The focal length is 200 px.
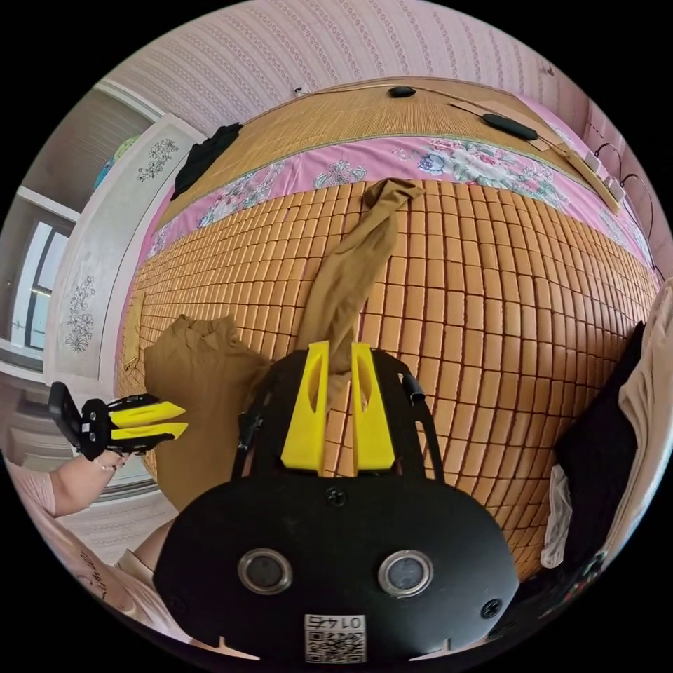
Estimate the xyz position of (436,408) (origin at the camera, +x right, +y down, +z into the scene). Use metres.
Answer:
(0.119, 0.077, 0.212)

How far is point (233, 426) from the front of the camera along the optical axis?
31.2 centimetres

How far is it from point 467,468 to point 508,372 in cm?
12.9

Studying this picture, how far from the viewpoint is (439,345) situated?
222 mm

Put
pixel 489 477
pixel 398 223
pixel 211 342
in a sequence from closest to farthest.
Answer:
pixel 489 477, pixel 398 223, pixel 211 342

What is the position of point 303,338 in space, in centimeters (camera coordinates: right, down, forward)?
(-5.0, -0.8, 28.5)

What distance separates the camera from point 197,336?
0.38 meters

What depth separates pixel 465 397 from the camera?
0.20 m

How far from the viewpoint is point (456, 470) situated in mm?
189

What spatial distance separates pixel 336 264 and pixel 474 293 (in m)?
0.20

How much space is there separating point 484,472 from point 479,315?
199mm

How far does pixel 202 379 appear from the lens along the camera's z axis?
0.35 metres

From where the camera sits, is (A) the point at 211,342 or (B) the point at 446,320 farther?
(A) the point at 211,342

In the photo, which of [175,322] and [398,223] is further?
[175,322]

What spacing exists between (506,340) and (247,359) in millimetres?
387

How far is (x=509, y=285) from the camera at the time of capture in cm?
19.3

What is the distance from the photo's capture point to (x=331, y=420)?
0.836 ft

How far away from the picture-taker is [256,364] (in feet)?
1.01

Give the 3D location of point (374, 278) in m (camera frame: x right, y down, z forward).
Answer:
(0.052, -0.092, 0.262)

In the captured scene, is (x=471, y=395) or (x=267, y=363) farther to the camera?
(x=267, y=363)

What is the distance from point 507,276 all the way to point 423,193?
19.0 centimetres

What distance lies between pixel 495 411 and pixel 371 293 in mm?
225

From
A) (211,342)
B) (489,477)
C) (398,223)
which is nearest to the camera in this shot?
(489,477)
